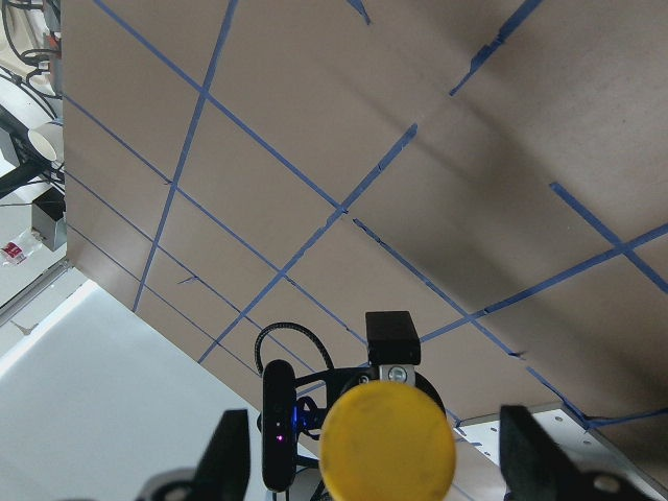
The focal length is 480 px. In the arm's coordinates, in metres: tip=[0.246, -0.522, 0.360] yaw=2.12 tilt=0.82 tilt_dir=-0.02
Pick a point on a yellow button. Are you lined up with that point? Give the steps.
Yellow button: pixel (386, 440)
Where the gripper would land if lowered straight down: (372, 426)
Gap right in the picture ≈ 0.007 m
Gap up in the picture ≈ 0.006 m, ignoring height (the point only appears below the landing spot because of the viewpoint)
Picture right, in the arm's axes = (cos(yaw), sin(yaw)) = (cos(2.12), sin(2.12)) = (-0.522, 0.853)
Picture up, in the arm's axes = (-sin(yaw), cos(yaw)) = (-0.853, -0.522)
Move = gap right * picture right + gap up * picture up = 0.007 * (-0.522, 0.853) + 0.006 * (-0.853, -0.522) = (-0.009, 0.003) m
Goal = tip + move = (0.246, -0.522) + (-0.009, 0.003) = (0.237, -0.519) m
Length of the move = sqrt((-0.009)^2 + 0.003^2) = 0.009 m
Lined up (within 0.02 m)? 0.009 < 0.02, so yes
